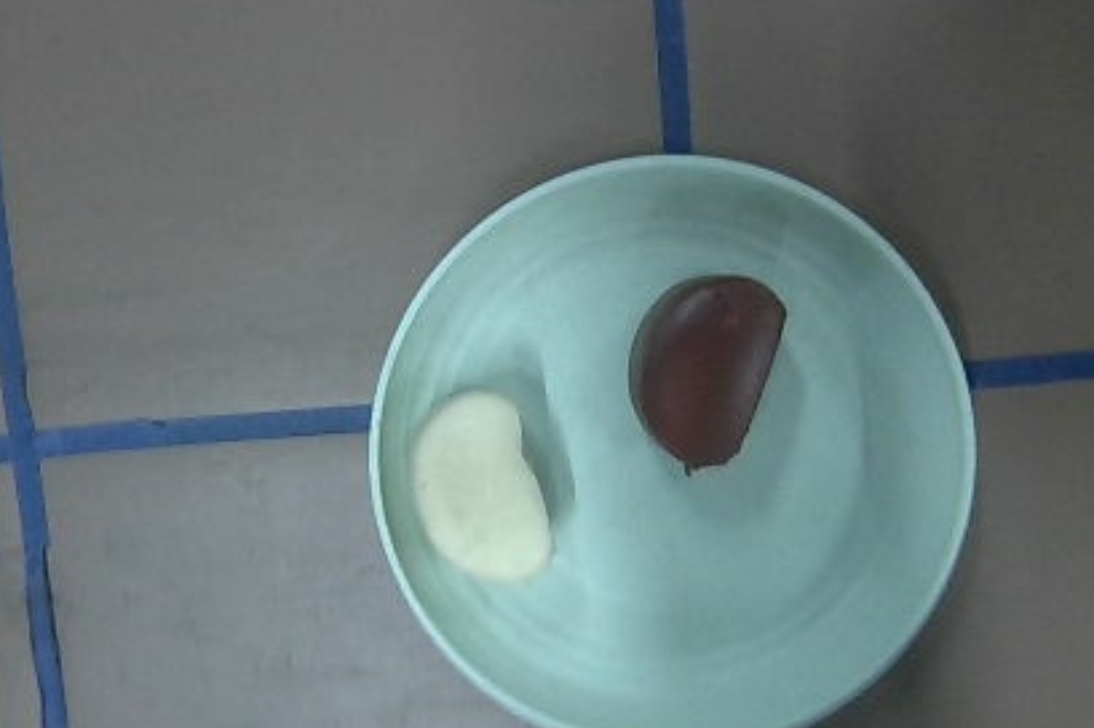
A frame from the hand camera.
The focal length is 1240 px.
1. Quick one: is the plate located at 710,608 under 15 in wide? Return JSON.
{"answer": true}
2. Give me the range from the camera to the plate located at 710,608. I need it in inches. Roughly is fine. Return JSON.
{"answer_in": 17}
